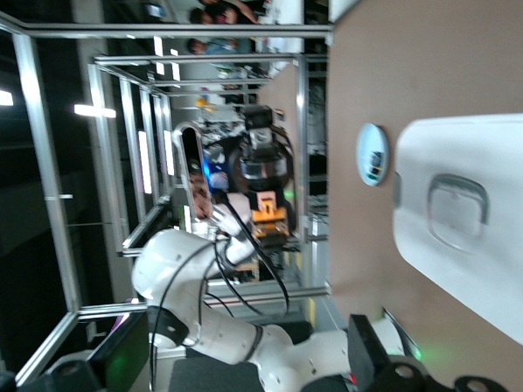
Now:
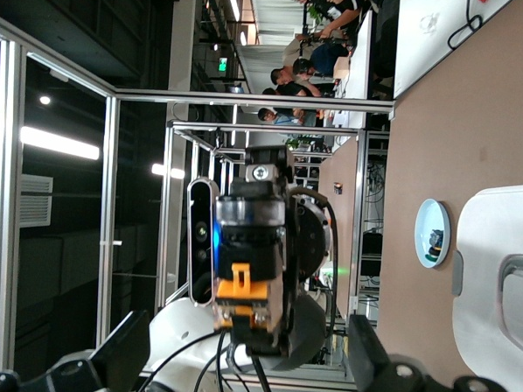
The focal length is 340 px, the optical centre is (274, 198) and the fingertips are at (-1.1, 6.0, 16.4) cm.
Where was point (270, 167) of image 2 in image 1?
[267, 130]
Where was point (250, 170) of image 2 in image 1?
[253, 133]
